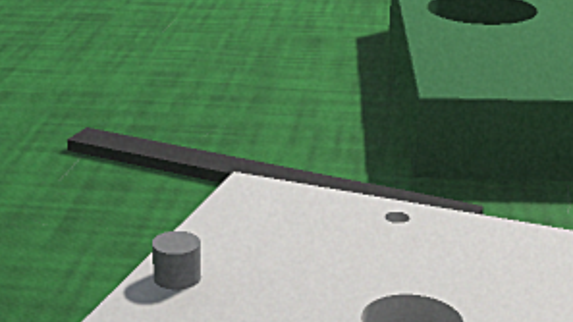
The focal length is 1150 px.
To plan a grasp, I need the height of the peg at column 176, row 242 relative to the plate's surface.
11 mm
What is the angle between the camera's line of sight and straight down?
66 deg
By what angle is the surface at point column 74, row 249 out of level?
0 deg
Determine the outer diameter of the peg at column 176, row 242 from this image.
13 mm
